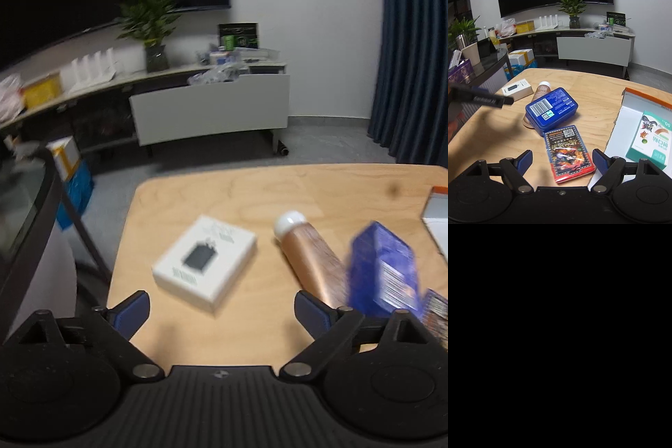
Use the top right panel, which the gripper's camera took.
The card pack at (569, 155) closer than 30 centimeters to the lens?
yes
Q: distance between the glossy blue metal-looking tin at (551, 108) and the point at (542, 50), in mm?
approximately 1217 millimeters
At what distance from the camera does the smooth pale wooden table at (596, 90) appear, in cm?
approximately 33.4 centimeters
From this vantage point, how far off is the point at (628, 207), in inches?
approximately 1.4 inches
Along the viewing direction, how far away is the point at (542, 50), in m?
approximately 1.250 meters
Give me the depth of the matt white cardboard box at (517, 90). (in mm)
approximately 318 millimeters
